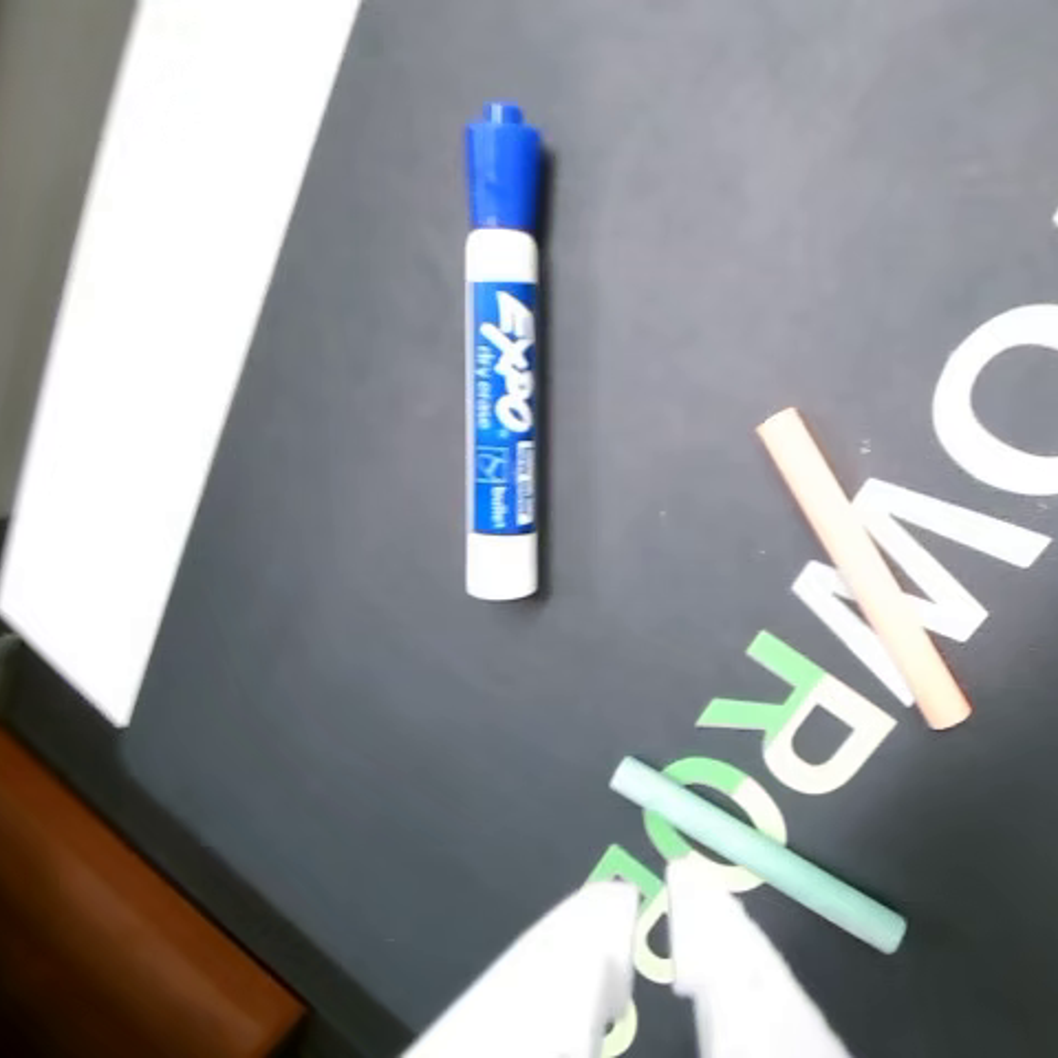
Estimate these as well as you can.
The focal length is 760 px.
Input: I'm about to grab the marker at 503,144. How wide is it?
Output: I'd say 1.6 cm.
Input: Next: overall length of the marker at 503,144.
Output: Around 12.0 cm long.
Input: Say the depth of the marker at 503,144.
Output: Around 17.9 cm.
